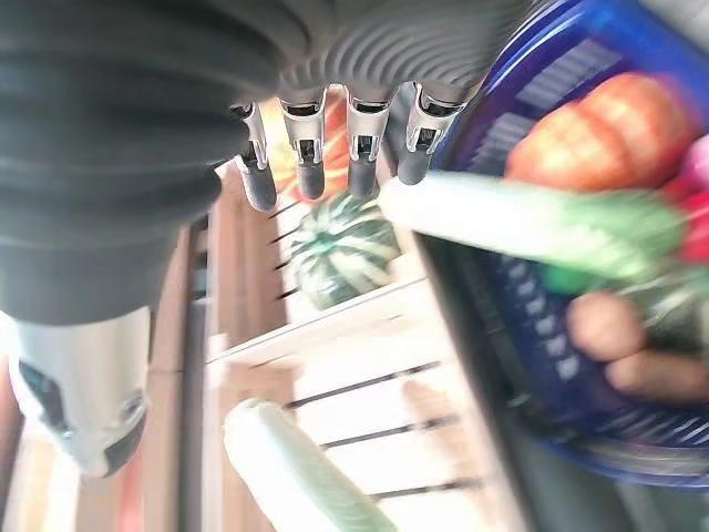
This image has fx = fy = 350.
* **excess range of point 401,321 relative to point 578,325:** 10 cm
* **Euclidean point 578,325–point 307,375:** 42 cm
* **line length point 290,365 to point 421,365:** 25 cm
